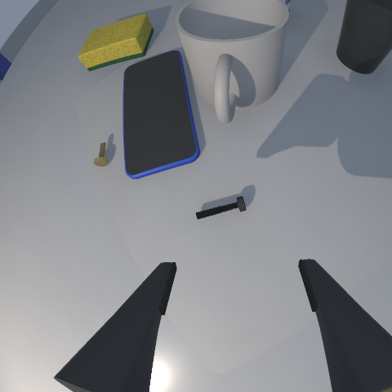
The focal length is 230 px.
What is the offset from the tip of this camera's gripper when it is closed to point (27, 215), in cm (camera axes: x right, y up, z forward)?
(-23.1, 1.0, 12.6)

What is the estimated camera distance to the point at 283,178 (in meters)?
0.172

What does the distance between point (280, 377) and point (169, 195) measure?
7.12 inches

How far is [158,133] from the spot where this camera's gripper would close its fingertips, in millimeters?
139

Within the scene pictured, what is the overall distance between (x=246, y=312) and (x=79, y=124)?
0.260 meters

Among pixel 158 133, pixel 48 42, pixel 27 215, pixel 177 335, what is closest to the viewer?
pixel 177 335

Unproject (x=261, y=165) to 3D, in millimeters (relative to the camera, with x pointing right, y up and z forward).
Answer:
(53, 25, 179)

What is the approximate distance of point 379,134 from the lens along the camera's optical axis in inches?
6.26

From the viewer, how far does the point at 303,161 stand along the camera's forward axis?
0.563ft

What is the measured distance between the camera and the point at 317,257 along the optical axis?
6.01 inches

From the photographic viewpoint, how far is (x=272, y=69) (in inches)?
6.01

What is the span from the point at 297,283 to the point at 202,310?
7.7 cm

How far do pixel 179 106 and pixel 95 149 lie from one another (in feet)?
0.321

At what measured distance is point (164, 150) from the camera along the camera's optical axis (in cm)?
19.3

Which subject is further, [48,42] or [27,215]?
[48,42]

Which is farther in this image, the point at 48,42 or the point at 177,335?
the point at 48,42

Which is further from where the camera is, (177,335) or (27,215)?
(27,215)

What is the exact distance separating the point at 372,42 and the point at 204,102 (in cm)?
17.5

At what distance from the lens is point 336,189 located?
16.0 centimetres

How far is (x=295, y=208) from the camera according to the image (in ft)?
0.541

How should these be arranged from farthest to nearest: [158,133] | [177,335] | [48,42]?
[48,42], [158,133], [177,335]

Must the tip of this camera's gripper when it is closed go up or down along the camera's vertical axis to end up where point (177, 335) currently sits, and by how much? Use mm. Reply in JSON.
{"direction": "down", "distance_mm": 80}

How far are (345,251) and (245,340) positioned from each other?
0.106 m

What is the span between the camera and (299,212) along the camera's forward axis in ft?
0.536

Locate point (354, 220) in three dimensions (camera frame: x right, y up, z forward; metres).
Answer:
(0.126, -0.020, 0.150)

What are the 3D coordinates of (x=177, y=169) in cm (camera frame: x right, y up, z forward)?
(-1.6, 2.3, 19.5)
